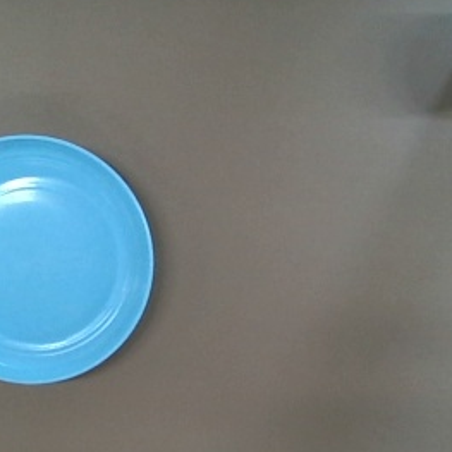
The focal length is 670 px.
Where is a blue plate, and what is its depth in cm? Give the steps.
Position in the image: (30, 246)
Opposite edges: (28, 136), (28, 382)
Apparent size = 382 - 136 = 246 px
True size ≈ 20.0 cm
Depth = focal length · true size / apparent size = 670 · 20.0 / 246 = 54.5 cm
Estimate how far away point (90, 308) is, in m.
0.55
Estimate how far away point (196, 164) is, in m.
0.54
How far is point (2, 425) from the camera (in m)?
0.57
